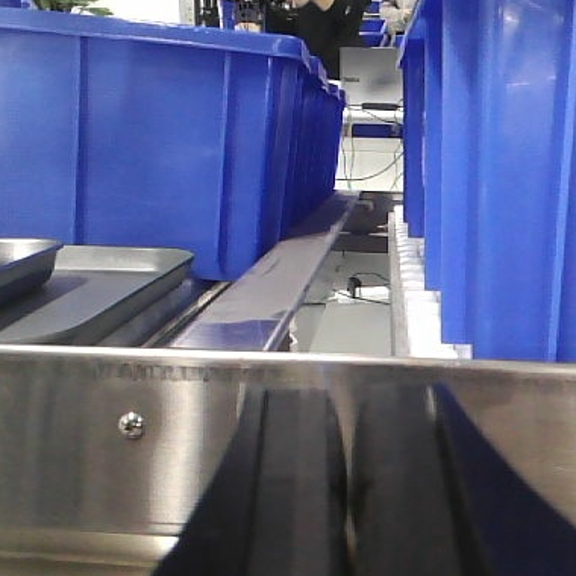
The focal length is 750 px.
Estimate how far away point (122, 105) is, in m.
0.52
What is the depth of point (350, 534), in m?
0.08
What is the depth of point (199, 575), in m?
0.07
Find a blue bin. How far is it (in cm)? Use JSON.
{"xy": [93, 134], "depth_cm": 52.9}
